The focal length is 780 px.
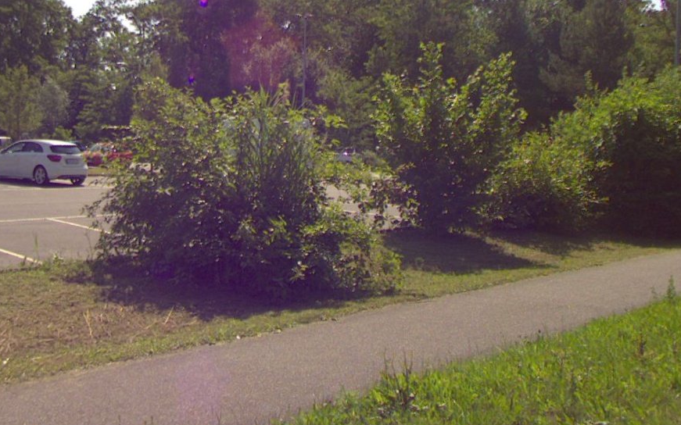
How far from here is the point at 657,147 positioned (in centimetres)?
1985

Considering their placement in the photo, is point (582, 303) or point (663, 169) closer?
point (582, 303)

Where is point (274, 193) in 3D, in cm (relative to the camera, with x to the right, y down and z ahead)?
(-90, -25, 1053)

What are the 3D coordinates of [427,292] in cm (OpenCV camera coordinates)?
(99, 91, 984)

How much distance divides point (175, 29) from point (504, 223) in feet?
202

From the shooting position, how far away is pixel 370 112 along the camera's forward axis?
1594cm

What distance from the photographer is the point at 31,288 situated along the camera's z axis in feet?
27.6

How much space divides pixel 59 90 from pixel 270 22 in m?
21.9

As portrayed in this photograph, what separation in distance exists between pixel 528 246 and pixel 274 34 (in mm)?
61614

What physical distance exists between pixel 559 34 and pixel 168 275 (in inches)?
2359

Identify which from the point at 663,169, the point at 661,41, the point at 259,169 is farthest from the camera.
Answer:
the point at 661,41

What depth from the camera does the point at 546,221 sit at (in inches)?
724

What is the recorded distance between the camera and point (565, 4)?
2629 inches

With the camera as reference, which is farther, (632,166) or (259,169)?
(632,166)

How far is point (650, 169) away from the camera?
66.5 ft

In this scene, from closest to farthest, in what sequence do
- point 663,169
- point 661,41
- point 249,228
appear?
point 249,228 < point 663,169 < point 661,41

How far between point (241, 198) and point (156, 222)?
1230 millimetres

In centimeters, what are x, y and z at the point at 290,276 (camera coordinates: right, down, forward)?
(-66, 79, 1010)

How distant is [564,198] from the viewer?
1794cm

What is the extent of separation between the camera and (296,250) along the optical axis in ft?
32.3

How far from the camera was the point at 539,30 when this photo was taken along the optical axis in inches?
2379

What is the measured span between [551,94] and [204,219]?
52.5 metres

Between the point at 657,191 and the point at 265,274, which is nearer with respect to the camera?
the point at 265,274
